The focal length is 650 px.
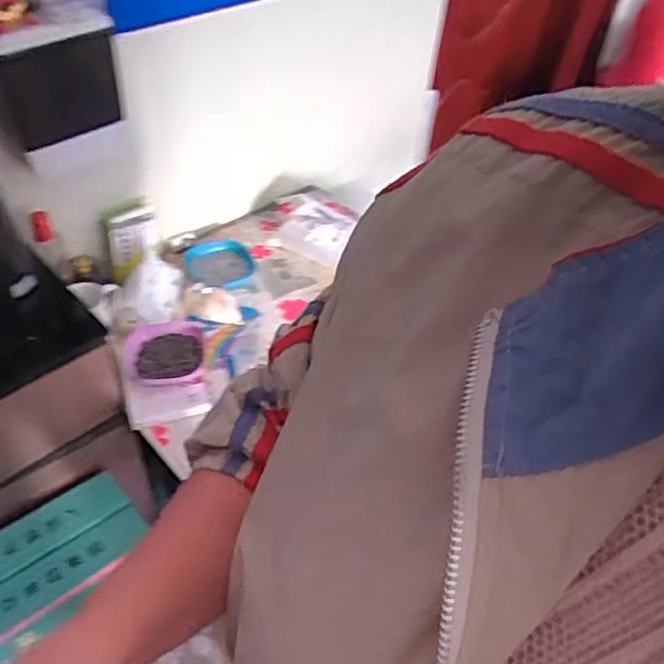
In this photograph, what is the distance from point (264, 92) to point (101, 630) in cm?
124.2

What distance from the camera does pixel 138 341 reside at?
1.15 m

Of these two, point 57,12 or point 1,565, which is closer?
point 57,12

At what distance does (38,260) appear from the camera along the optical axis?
1029 millimetres

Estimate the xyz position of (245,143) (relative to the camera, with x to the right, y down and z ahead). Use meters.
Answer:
(-0.191, -0.416, 1.426)

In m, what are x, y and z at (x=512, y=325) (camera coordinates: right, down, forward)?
(0.061, -0.002, 0.221)

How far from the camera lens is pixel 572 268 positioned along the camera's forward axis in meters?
0.21

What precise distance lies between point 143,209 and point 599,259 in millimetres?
1149

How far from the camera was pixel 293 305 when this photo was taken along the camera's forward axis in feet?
4.23

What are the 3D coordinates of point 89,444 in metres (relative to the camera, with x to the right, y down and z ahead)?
(-0.394, 0.183, 1.053)

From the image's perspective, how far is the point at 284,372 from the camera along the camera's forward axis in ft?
1.26

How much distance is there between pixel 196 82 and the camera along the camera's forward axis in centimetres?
119.6

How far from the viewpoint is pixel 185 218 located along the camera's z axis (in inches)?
53.94

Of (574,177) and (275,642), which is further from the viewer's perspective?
(275,642)

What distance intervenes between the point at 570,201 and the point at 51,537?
3.309 feet

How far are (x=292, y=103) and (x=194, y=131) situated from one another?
0.968 ft

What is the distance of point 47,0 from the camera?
33.63 inches

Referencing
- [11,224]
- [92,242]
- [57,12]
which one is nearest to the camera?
[57,12]

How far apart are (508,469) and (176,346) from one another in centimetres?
101.1

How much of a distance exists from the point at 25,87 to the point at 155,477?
607 mm

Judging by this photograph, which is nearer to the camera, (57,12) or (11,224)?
(57,12)

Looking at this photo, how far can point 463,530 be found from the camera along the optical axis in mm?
193

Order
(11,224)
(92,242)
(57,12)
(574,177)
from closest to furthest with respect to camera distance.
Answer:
(574,177) → (57,12) → (11,224) → (92,242)
